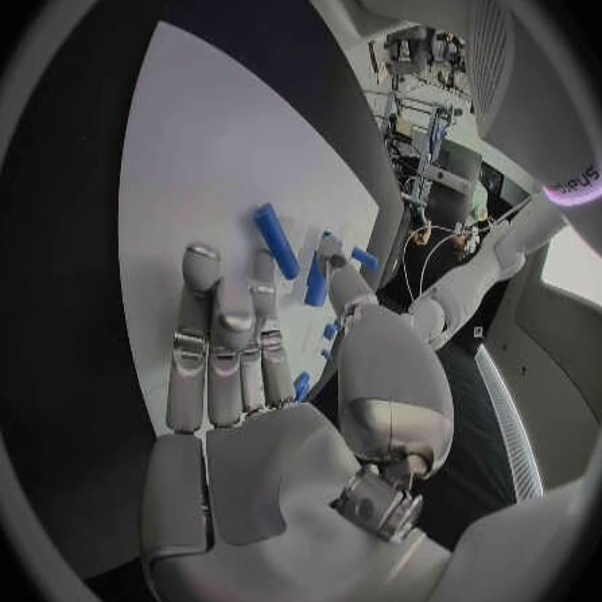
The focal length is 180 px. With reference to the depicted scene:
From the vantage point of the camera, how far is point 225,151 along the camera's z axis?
8.3 cm

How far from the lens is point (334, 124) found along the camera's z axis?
14.3 centimetres

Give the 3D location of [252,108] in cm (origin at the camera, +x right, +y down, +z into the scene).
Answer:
(-2.8, -9.2, 8.2)

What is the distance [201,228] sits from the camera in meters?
0.09

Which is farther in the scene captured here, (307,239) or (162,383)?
(307,239)

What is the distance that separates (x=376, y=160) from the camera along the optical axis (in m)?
0.25

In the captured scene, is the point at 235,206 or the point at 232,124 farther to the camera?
the point at 235,206

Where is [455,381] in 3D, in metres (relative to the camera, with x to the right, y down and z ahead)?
(1.701, 0.707, 1.488)

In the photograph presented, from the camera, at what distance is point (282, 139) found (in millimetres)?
108

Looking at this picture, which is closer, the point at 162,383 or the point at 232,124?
the point at 232,124

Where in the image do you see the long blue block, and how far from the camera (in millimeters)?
(276,241), 121 millimeters

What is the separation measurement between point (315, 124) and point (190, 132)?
0.11 meters

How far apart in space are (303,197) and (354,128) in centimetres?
11.0

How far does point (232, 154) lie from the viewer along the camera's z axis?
8.7 cm

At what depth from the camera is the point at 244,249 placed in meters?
0.12

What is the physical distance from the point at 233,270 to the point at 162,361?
7.2cm

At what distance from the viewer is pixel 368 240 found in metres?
0.34

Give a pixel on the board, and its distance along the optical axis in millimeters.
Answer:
[201,160], 75 millimeters

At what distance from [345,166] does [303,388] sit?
0.30 metres
